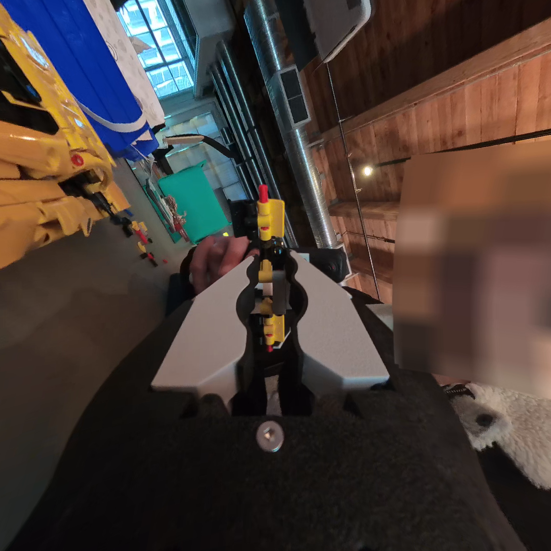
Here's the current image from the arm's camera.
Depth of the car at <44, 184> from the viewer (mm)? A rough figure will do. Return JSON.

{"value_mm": 100}

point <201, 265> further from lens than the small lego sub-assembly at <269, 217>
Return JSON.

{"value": true}

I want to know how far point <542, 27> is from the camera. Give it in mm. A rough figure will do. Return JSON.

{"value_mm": 1364}

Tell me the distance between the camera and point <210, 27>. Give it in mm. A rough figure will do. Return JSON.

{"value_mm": 4291}

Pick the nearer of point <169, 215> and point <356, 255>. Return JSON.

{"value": "point <169, 215>"}

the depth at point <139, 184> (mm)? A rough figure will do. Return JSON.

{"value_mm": 665}

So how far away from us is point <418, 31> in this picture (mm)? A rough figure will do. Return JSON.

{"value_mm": 2200}

